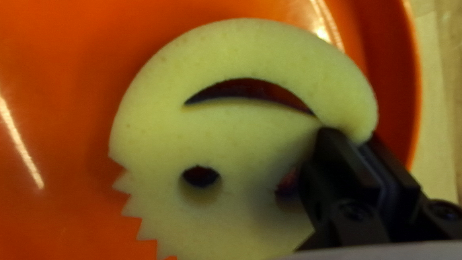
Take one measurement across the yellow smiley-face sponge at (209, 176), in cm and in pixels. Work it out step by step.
Physical span ≈ 10.3 cm
Opposite edges: (159, 259), (300, 28)
Span in the image = √((300 − 159)² + (259 − 28)²) = 271 px
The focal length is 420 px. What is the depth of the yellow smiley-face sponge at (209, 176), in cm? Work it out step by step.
Distance = focal length × physical span / span in the image = 420 × 10.3 / 271 = 16.0 cm
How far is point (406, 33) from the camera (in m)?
0.165
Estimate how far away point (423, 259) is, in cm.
7.5
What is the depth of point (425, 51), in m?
0.194
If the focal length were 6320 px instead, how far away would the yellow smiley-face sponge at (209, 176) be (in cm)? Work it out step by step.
Distance = focal length × physical span / span in the image = 6320 × 10.3 / 271 = 240.2 cm
